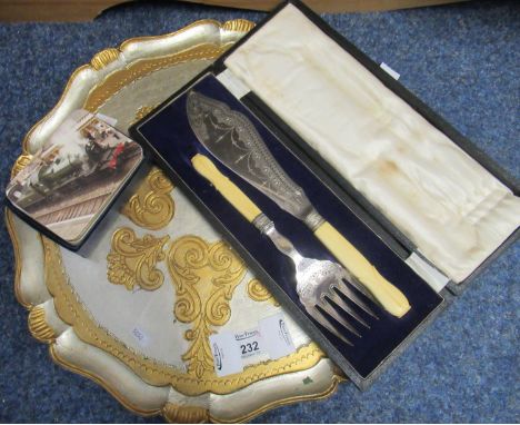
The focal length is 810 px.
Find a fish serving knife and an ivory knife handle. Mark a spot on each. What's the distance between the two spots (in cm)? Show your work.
Fish serving knife: pixel (280, 188), depth: about 83.7 cm
Ivory knife handle: pixel (363, 270), depth: about 80.0 cm
Gap across the image: about 11.6 cm
Depth gap = 83.7 - 80.0 = 3.7 cm
Total distance = sqrt(gap across the image^2 + depth gap^2) = sqrt(11.6^2 + 3.7^2) = 12.2 cm
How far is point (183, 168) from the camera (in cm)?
85.3
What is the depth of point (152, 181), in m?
0.89
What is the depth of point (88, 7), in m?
1.05
